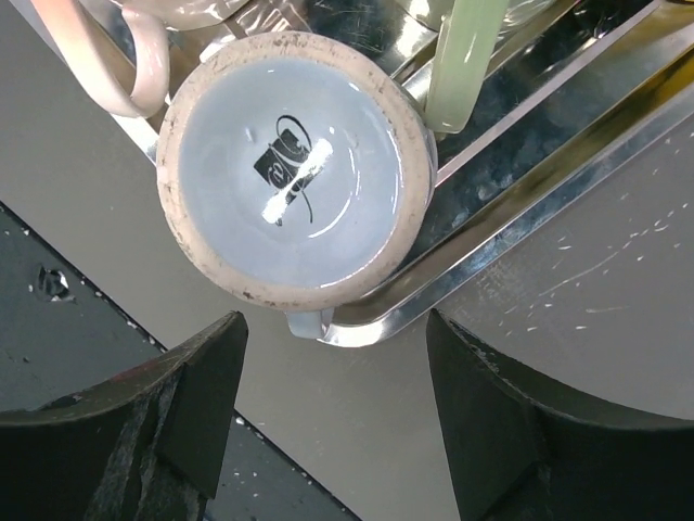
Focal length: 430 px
Need depth of the spot at (53, 156) from the camera. Reply in plain English.
Its depth is about 206 mm.
How much distance separates the camera from the light blue mug at (287, 179)? Reply in plain English.
Estimated at 103 mm.
depth from camera for the spot at (152, 121)
Reply in plain English.
It's 188 mm away.
How far back from the lens is the spot at (585, 397)? Reply in plain English.
81 mm.
What is the true 3D distance from the spot at (592, 152) to the light blue mug at (287, 179)? Reply in plain English.
Roughly 140 mm in a straight line.
Estimate depth: the spot at (511, 453). Reply in plain English.
77 mm or so.
How far into the scene is the spot at (317, 78), counting from the camera? Reply in plain English.
Close to 93 mm.
